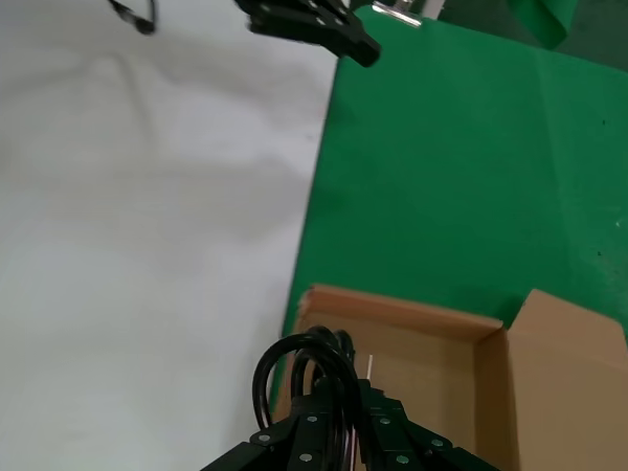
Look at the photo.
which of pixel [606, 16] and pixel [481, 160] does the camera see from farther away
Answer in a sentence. It's pixel [606, 16].
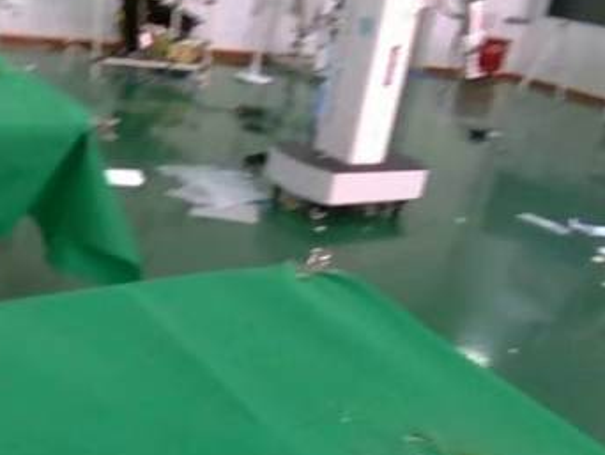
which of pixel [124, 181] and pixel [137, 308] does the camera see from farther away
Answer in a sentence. It's pixel [124, 181].
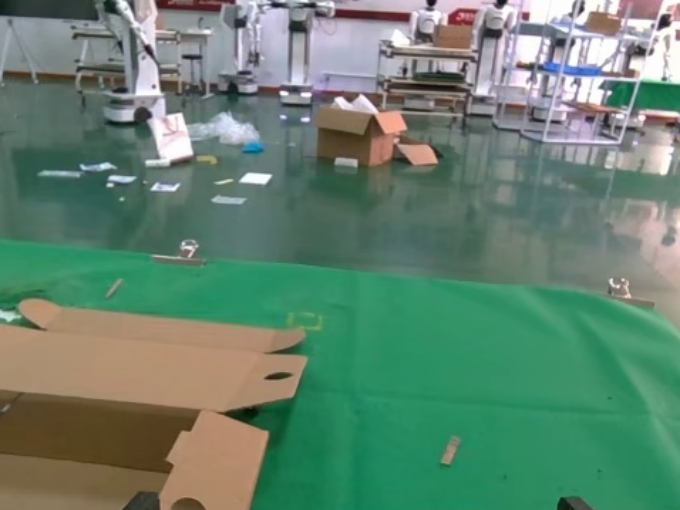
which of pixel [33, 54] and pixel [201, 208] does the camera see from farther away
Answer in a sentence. It's pixel [33, 54].
